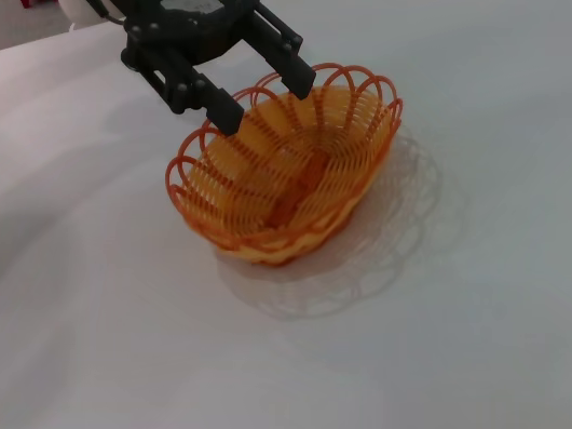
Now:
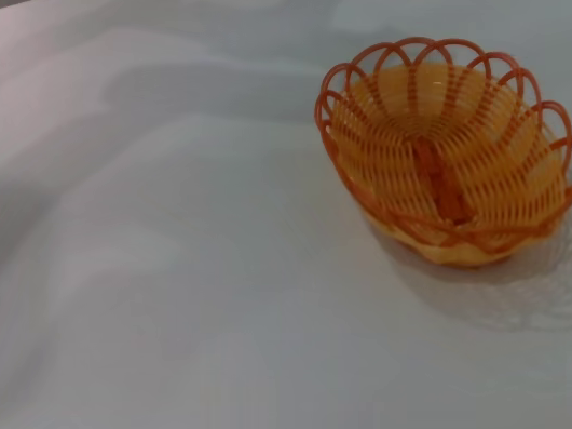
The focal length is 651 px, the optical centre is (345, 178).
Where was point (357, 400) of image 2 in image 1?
[360, 408]
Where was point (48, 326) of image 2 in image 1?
[64, 344]
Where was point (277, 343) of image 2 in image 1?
[284, 356]
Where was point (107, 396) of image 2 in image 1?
[122, 407]
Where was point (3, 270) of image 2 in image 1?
[21, 292]
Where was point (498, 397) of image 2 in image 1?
[493, 403]
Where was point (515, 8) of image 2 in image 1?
[506, 40]
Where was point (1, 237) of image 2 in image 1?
[18, 260]
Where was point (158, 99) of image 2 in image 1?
[167, 130]
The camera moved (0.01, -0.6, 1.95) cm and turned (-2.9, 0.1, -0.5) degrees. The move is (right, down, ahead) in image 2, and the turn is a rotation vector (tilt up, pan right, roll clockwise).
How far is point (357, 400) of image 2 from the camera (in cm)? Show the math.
Match in image 1: (360, 408)
Lens distortion: small
Without the rotation = (360, 408) rotated by (2.9, -0.1, 0.5) degrees = (357, 372)
Shift in y = 372 - 400 = -28 px
Pixels from centre = 372 - 178 = 194 px
Depth = (focal length · move down - pixels from centre · move ahead) / shift = (651 · (-0.6) - 194 · 1.95) / (-28) = (-390.6 - 378.3) / (-28) = -768.9 / (-28) = 27.5 cm
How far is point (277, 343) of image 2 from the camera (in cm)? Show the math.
Match in image 1: (284, 356)
Lens distortion: small
Without the rotation = (284, 356) rotated by (2.9, -0.1, 0.5) degrees = (282, 321)
Shift in y = 321 - 343 = -22 px
Pixels from centre = 321 - 178 = 143 px
Depth = (focal length · move down - pixels from centre · move ahead) / shift = (651 · (-0.6) - 143 · 1.95) / (-22) = (-390.6 - 278.85) / (-22) = -669.45 / (-22) = 30.4 cm
